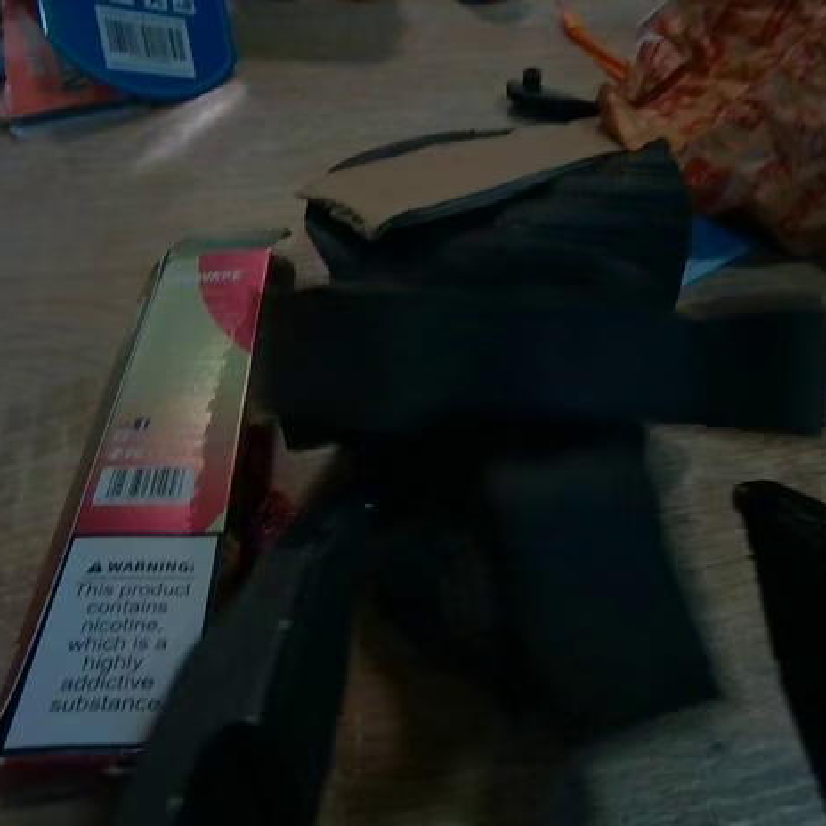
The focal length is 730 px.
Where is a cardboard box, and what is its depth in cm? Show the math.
Position in the image: (152, 542)
Edge pixels: (71, 491), (245, 560)
Size in pixels = √((245 − 71)² + (560 − 491)²) = 187 px
Actual size ≈ 3.7 cm
Distance = focal length × actual size / size in pixels = 730 × 3.7 / 187 = 14.4 cm
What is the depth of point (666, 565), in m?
0.103
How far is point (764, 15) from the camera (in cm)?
24.0
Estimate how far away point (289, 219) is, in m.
0.237
